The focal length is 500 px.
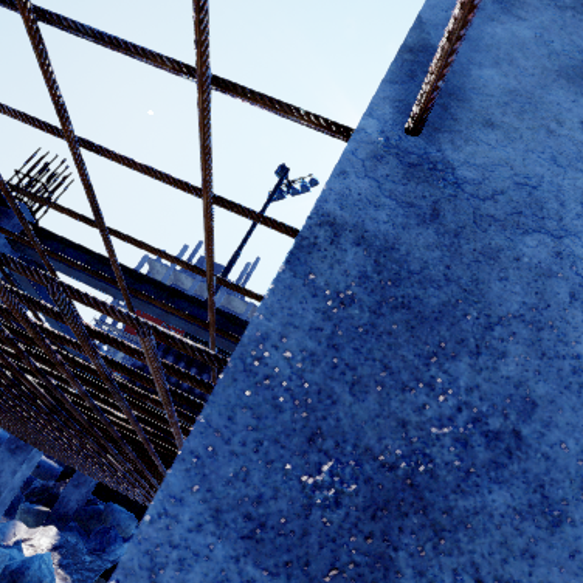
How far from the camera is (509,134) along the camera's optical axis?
1.03 meters

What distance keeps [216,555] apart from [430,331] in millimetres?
452

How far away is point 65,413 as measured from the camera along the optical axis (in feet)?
10.5

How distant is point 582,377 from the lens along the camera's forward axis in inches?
30.7

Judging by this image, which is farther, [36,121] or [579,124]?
[36,121]

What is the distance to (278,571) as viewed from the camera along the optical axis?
1.93ft

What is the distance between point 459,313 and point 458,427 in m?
0.19

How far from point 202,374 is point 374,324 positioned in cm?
1866

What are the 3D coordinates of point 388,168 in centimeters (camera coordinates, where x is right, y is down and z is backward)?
(18, -22, -95)

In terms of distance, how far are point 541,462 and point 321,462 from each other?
0.31m

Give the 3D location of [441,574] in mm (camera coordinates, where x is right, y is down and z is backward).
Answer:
(187, 358, -614)

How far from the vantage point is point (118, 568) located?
57 cm

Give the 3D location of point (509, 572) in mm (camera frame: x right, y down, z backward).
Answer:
(275, 360, -626)

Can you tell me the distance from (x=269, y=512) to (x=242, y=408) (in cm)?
14

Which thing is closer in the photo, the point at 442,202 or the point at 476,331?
the point at 476,331

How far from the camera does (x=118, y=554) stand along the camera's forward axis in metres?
12.5

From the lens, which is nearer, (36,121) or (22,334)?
(36,121)

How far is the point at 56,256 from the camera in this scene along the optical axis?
2.36 meters

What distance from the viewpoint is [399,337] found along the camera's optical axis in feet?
2.54

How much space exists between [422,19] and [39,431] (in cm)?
549

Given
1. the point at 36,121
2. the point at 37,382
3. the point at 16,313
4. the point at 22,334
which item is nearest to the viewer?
the point at 16,313

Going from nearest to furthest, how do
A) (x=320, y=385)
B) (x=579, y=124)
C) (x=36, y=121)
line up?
1. (x=320, y=385)
2. (x=579, y=124)
3. (x=36, y=121)

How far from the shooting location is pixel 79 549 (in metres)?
12.1
